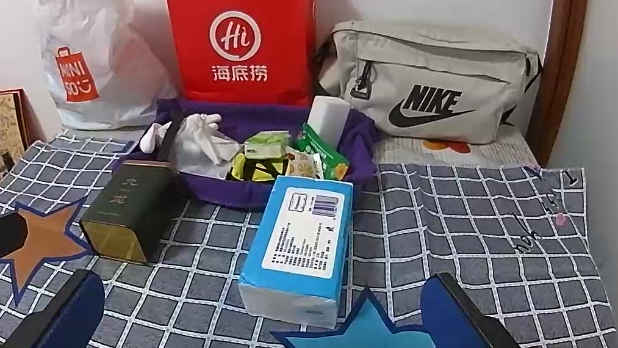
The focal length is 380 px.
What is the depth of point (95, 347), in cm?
31.8
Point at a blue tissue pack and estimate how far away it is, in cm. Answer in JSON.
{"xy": [291, 278], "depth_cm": 31.9}
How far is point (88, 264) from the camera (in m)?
0.409
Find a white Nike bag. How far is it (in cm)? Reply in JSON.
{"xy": [420, 79], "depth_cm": 53.4}
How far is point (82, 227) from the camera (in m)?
0.396
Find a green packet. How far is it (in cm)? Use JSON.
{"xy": [335, 165], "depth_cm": 47.4}
